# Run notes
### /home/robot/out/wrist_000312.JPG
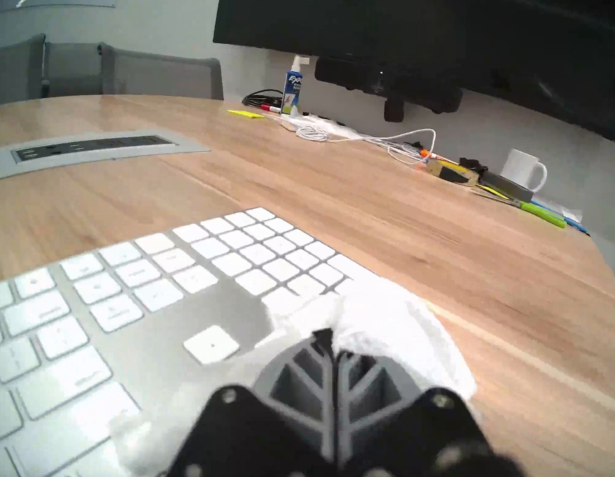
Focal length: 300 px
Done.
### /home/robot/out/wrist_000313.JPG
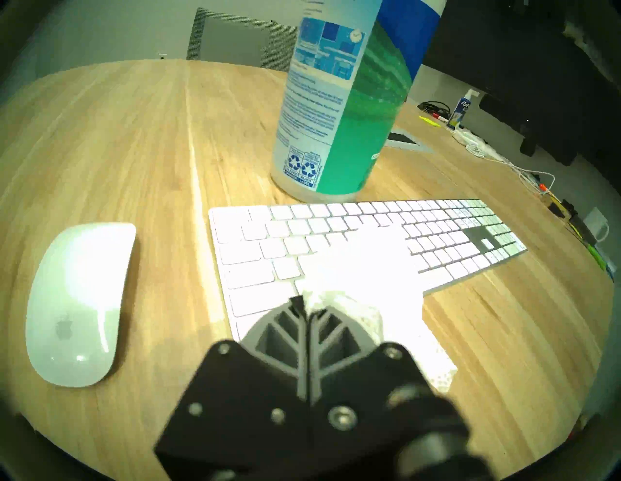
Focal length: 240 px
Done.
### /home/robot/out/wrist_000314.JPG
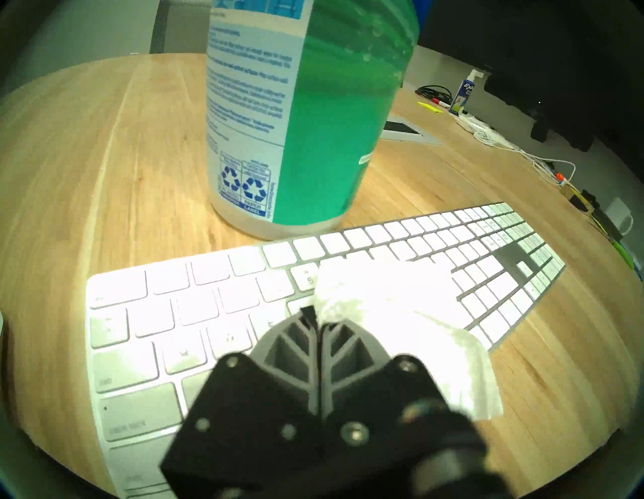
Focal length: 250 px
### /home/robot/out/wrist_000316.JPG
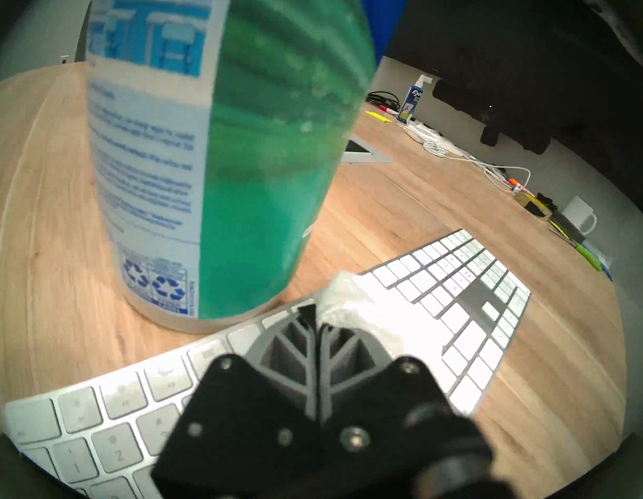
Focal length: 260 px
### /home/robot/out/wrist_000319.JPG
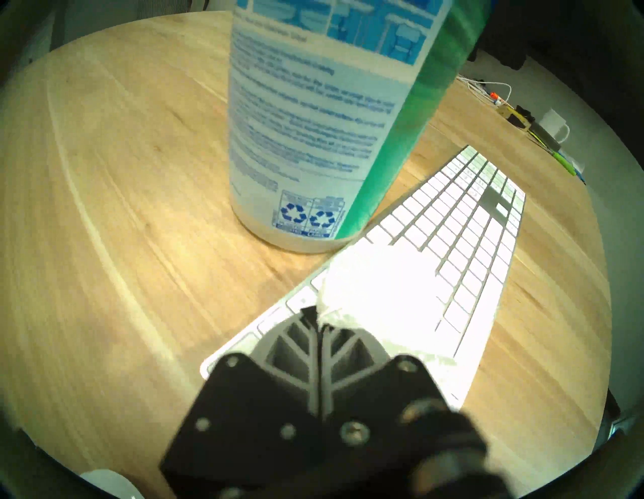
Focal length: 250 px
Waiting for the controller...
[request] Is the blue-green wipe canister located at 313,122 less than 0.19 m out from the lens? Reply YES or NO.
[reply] YES.
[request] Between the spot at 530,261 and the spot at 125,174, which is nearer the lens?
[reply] The spot at 125,174.
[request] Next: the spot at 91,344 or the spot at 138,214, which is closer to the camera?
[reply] The spot at 91,344.
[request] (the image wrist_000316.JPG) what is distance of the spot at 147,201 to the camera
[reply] 0.072 m.
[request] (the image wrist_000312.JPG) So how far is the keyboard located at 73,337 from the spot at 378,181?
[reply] 0.402 m.
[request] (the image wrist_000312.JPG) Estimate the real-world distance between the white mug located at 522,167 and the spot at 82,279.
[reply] 0.851 m.
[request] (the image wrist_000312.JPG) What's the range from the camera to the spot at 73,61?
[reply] 1.781 m.
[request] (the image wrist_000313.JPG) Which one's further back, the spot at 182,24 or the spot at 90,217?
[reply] The spot at 182,24.
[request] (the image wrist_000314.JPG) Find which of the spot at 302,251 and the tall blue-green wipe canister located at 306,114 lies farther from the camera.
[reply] The spot at 302,251.
